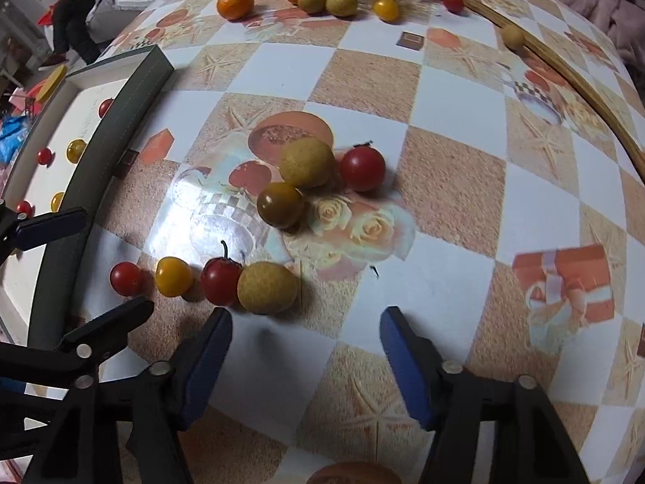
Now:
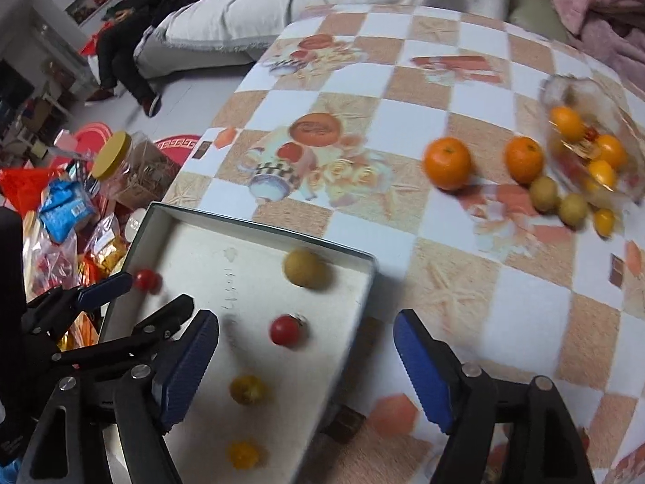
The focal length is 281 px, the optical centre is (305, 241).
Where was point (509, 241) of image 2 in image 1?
[274, 31]
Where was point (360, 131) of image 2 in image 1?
[197, 11]
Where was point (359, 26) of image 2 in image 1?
out of view
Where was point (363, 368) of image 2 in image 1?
[146, 120]
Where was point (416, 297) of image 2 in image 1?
[191, 72]
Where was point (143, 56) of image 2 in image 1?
[95, 21]
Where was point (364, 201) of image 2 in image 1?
[181, 40]
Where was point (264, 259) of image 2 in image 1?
[115, 85]
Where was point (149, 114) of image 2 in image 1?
hidden
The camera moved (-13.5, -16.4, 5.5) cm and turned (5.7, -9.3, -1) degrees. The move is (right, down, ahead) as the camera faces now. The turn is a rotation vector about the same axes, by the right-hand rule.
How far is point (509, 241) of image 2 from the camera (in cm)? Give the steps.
Match in image 1: (274, 31)
Lens distortion: too large to triangulate
Depth ≈ 15.9 cm
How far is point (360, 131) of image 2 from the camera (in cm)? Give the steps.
Match in image 1: (197, 11)
Lens distortion: too large to triangulate
Depth ≈ 23.1 cm
